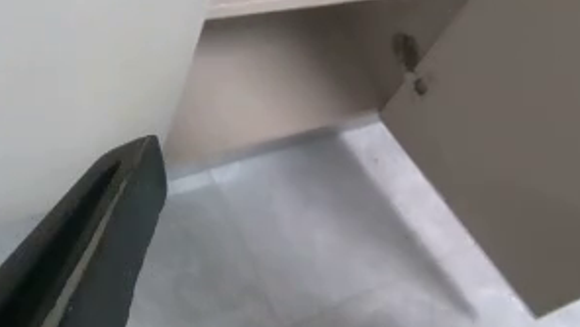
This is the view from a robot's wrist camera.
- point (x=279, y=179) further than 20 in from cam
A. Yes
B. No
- A
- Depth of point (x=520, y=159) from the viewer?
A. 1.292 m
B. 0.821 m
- B
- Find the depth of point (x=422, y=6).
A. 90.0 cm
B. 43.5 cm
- A
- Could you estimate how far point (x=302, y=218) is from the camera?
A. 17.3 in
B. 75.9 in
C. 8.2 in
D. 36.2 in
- D
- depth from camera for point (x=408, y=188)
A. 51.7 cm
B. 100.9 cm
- B
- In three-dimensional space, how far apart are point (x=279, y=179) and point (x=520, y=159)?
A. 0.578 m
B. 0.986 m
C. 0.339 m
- C
